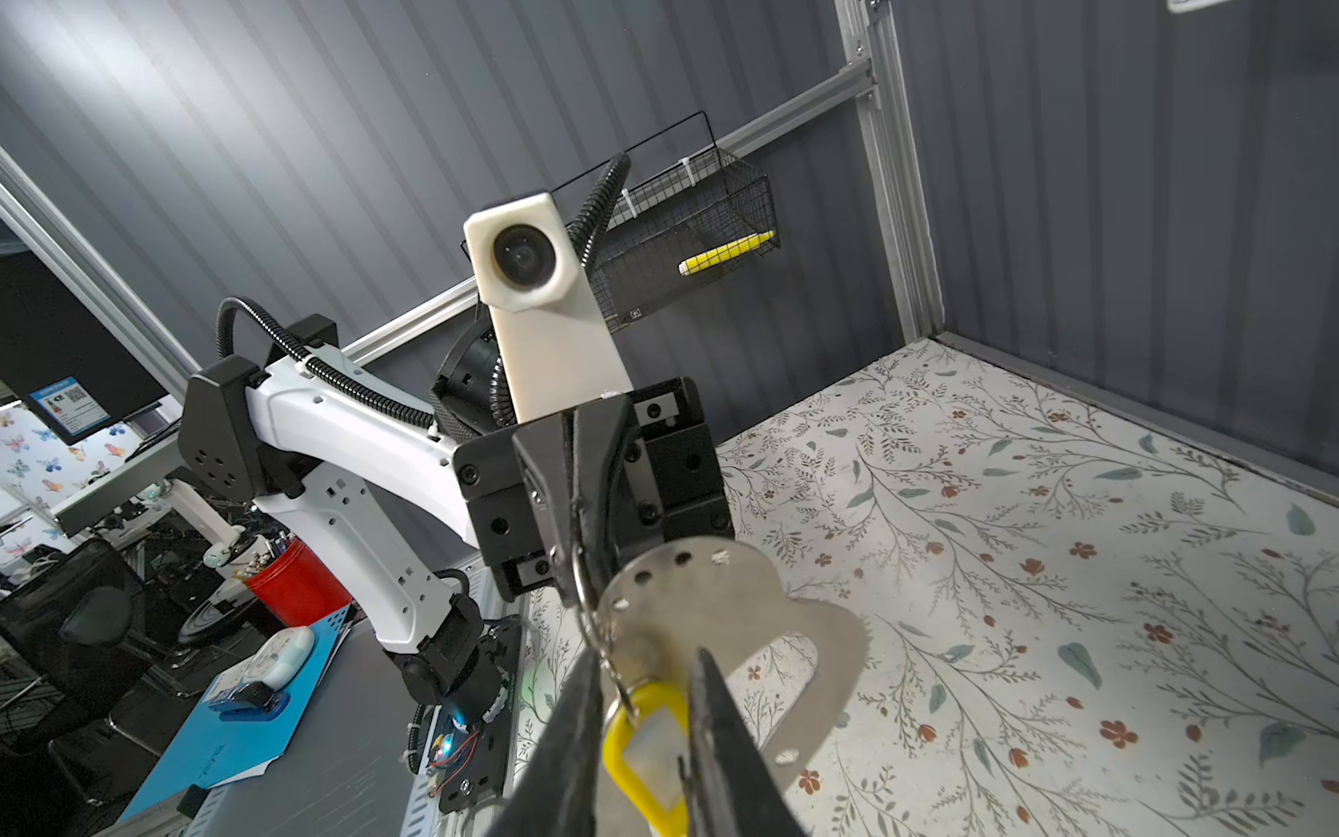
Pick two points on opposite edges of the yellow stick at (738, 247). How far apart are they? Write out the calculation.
Real span ~ 12.2 cm
Opposite edges: (678, 270), (775, 234)
Span in the image = sqrt((775 - 678)**2 + (270 - 234)**2) = 103 px
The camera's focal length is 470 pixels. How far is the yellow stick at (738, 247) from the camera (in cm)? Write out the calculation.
Distance = focal length * real span / span in the image = 470 * 12.2 / 103 = 55.7 cm
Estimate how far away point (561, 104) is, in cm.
61.2
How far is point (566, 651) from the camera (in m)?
0.568
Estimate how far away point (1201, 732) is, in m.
0.289
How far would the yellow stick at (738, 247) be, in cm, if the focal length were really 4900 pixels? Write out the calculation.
Distance = focal length * real span / span in the image = 4900 * 12.2 / 103 = 580.4 cm
